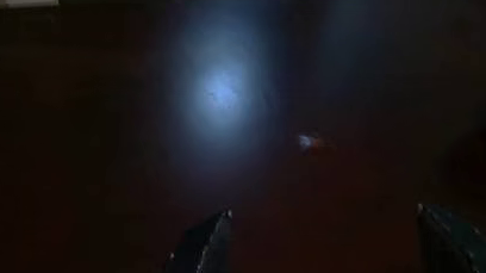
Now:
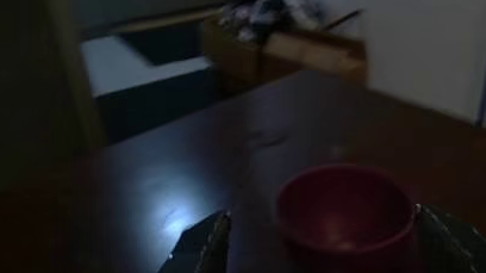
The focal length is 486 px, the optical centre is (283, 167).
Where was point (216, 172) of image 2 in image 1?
[408, 35]
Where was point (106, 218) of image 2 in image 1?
[322, 41]
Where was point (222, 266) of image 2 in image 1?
on the gripper
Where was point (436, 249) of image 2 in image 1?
on the gripper
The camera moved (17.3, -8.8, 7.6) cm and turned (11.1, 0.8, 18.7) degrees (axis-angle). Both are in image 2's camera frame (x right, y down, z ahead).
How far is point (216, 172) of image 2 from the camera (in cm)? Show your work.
Same point in image 1: (408, 35)
Lens distortion: small
With the camera's turn undone = (408, 35) rotated by (-11.1, -0.8, -18.7) degrees = (364, 101)
Disparity in x = 364 - 216 = 148 px
Pixels from centre = 364 - 283 = 81 px
Depth = (focal length * move right - pixels from centre * move ahead) / disparity = (486 * 17.3 - 81 * 7.6) / 148 = (8407.8 - 615.6) / 148 = 7792.2 / 148 = 52.6 cm
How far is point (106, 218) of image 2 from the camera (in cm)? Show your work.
Same point in image 1: (322, 41)
Lens distortion: small
With the camera's turn undone = (322, 41) rotated by (-11.1, -0.8, -18.7) degrees = (288, 132)
Disparity in x = 288 - 106 = 182 px
Pixels from centre = 288 - 283 = 5 px
Depth = (focal length * move right - pixels from centre * move ahead) / disparity = (486 * 17.3 - 5 * 7.6) / 182 = (8407.8 - 38) / 182 = 8369.8 / 182 = 46.0 cm
